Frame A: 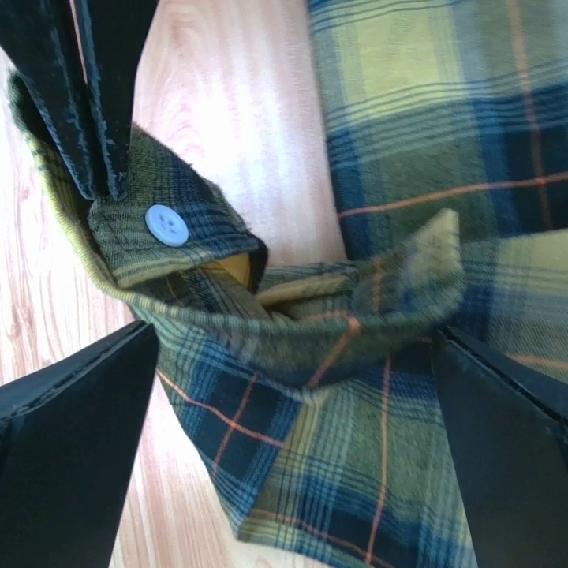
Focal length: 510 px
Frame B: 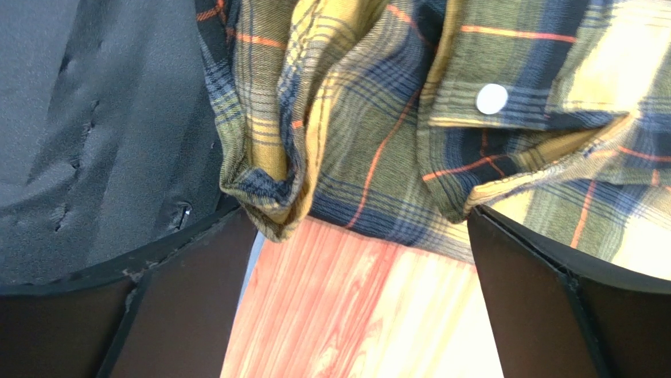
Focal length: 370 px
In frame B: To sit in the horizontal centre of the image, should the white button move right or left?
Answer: Left.
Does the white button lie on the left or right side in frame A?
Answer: Left.
